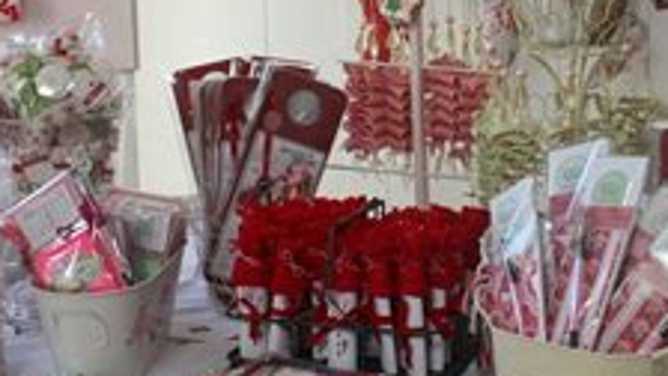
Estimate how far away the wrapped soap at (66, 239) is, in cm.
142.8
